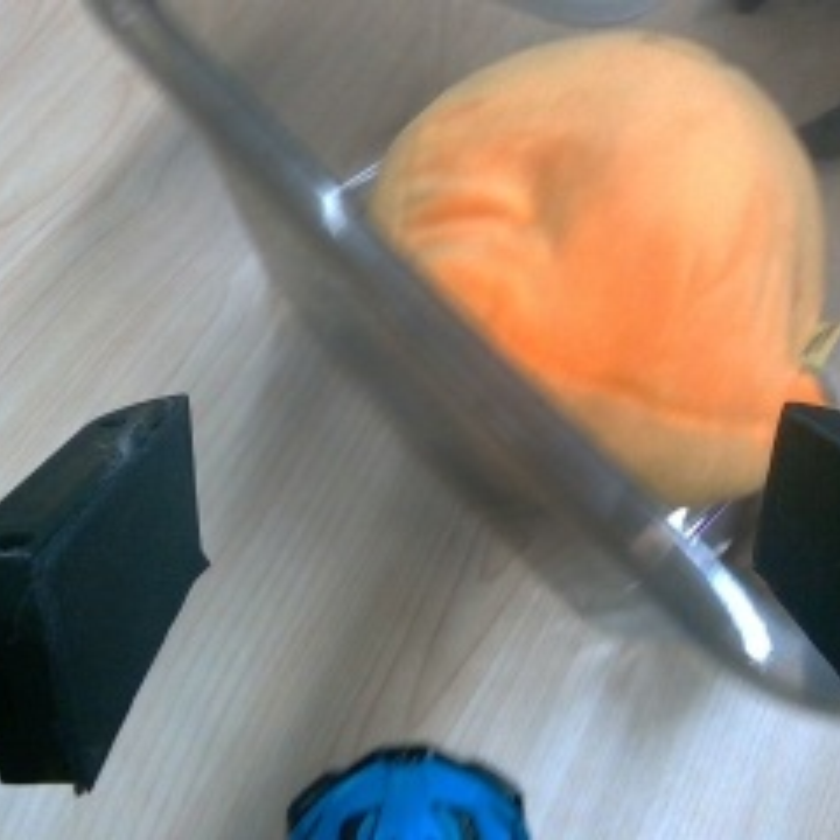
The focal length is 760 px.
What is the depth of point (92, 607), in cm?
7.6
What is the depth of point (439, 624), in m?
0.238
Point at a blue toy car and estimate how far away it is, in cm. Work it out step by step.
Location: (407, 806)
Endpoints: (302, 792), (519, 792)
Span in the image = 519 − 302 = 217 px
True span ≈ 6.1 cm
Depth = focal length × true span ÷ span in the image = 760 × 6.1 ÷ 217 = 21.4 cm
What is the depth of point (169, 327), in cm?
27.4
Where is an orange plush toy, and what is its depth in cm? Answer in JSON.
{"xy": [614, 246], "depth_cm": 19.1}
